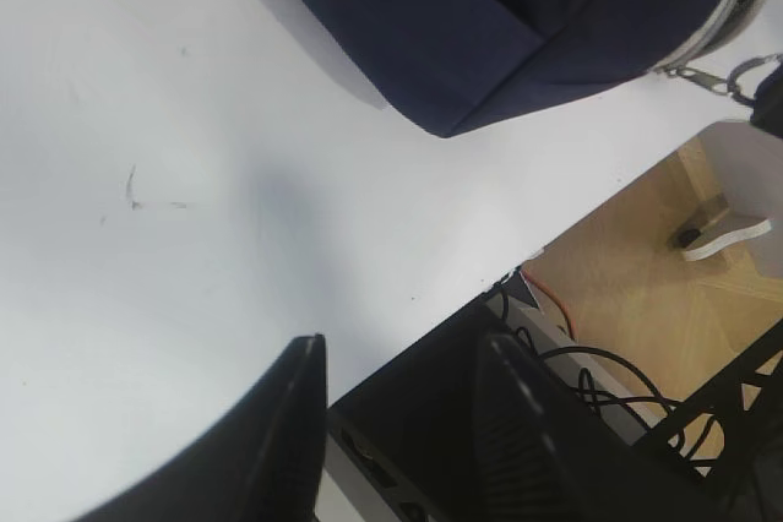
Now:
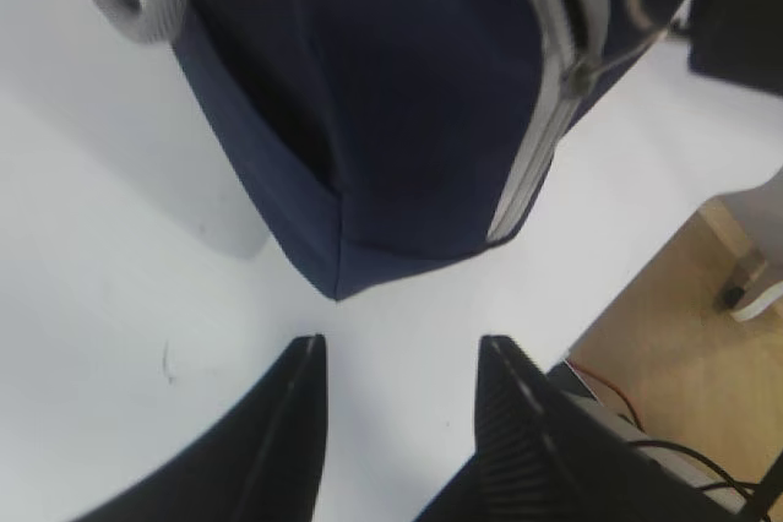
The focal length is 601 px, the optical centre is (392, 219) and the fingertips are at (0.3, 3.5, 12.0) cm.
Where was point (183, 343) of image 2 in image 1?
[151, 170]
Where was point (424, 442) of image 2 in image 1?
[386, 312]
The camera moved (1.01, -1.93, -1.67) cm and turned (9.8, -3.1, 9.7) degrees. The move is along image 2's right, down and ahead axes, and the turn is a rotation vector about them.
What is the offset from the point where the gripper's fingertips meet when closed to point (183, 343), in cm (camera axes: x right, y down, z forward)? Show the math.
Match in image 1: (151, 170)
Lens distortion: small
Corrected for the turn = (151, 170) rotated by (-9.8, 3.1, -9.7) degrees = (190, 311)
Disparity in y = 311 − 343 = -32 px
Pixels from centre = 311 − 219 = 92 px
Depth = (focal length × move down − pixels from centre × move ahead) / disparity = (601 × (-1.93) − 92 × (-1.67)) / (-32) = (-1159.93 − (-153.64)) / (-32) = -1006.29 / (-32) = 31.4 cm
Right of the camera = (x − centre x) × depth / focal length = (183 − 392) × 31.4 / 601 = -10.9 cm
Down from the camera = (y − centre y) × depth / focal length = (343 − 219) × 31.4 / 601 = 6.5 cm
Offset = (right, down, depth) − fingertips = (-10.9, 6.5, 31.4) − (0.3, 3.5, 12.0) = (-11.2, 3.0, 19.4) cm
Would closing now pinch that exact spot? no
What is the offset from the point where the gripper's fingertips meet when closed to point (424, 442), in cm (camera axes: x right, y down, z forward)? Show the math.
Match in image 1: (386, 312)
Lens distortion: small
Corrected for the turn = (386, 312) rotated by (-9.8, 3.1, -9.7) degrees = (444, 418)
Disparity in y = 418 − 442 = -24 px
Pixels from centre = 418 − 219 = 199 px
Depth = (focal length × move down − pixels from centre × move ahead) / disparity = (601 × (-1.93) − 199 × (-1.67)) / (-24) = (-1159.93 − (-332.33)) / (-24) = -827.6 / (-24) = 34.5 cm
Right of the camera = (x − centre x) × depth / focal length = (424 − 392) × 34.5 / 601 = 1.8 cm
Down from the camera = (y − centre y) × depth / focal length = (442 − 219) × 34.5 / 601 = 12.8 cm
Offset = (right, down, depth) − fingertips = (1.8, 12.8, 34.5) − (0.3, 3.5, 12.0) = (1.5, 9.3, 22.5) cm
Would closing now pinch that exact spot? no
